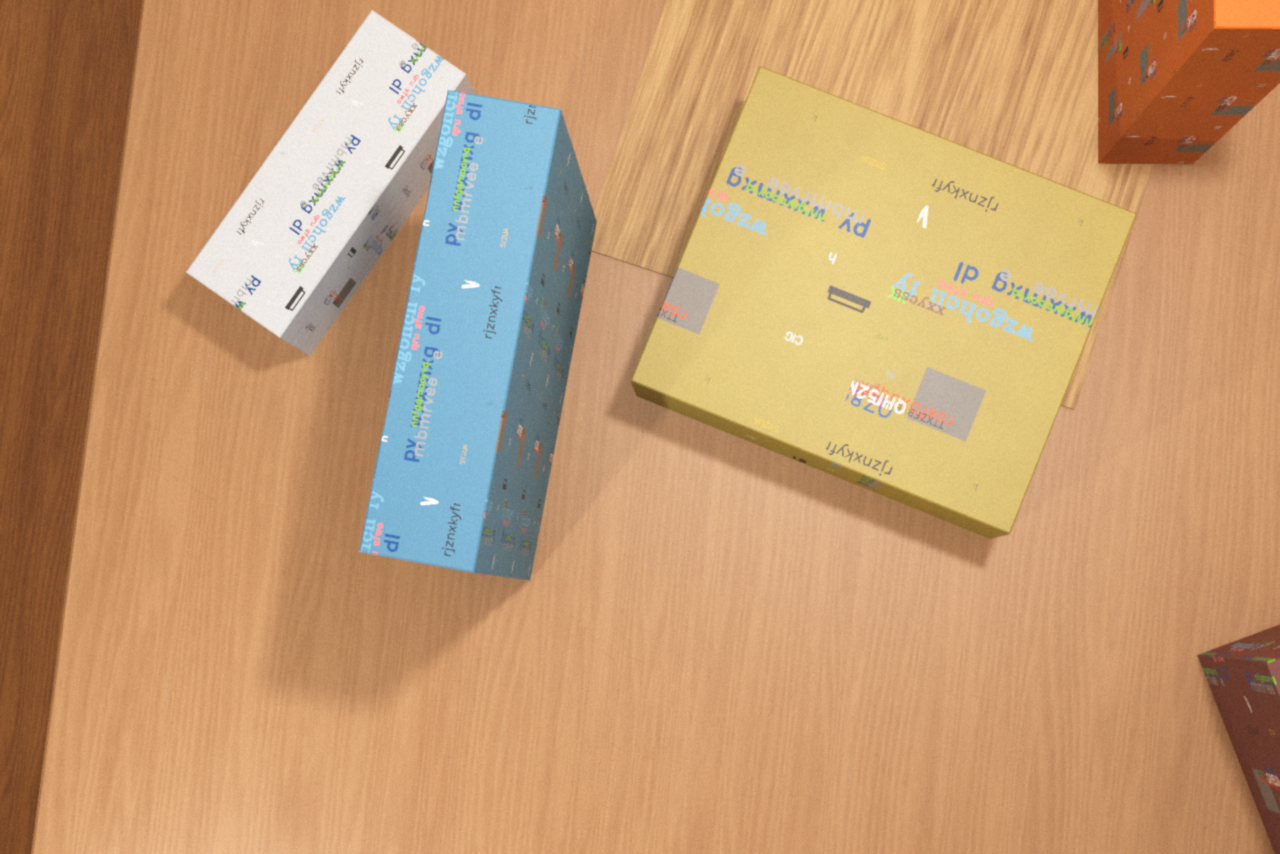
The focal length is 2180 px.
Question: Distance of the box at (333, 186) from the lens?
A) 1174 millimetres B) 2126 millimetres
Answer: A) 1174 millimetres

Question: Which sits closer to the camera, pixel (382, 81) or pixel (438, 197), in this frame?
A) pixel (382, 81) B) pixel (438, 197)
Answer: B) pixel (438, 197)

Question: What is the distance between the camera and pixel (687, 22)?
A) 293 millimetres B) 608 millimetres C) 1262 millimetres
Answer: C) 1262 millimetres

